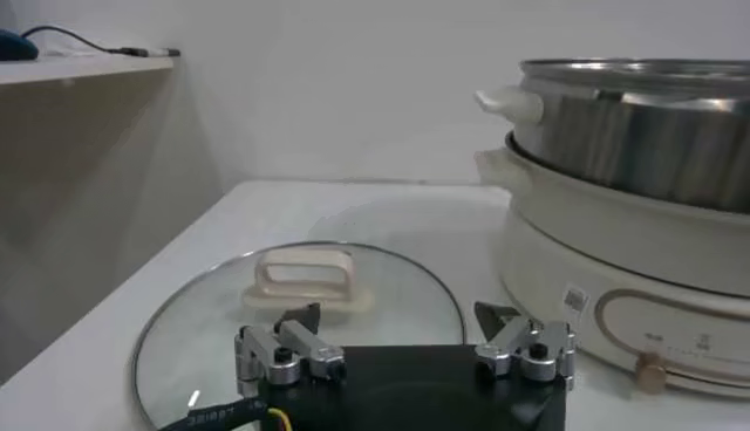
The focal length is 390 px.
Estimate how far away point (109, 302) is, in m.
0.38
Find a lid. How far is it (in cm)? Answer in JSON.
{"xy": [389, 305], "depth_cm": 37.6}
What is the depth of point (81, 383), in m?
0.29
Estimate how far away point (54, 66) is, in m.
0.42
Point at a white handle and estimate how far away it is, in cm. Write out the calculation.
Location: (509, 102)
Edge pixels: (478, 101), (543, 107)
Apparent span = √((543 − 478)² + (107 − 101)²) = 65 px
True span ≈ 5.1 cm
Depth = focal length × true span ÷ apparent span = 390 × 5.1 ÷ 65 = 30.6 cm
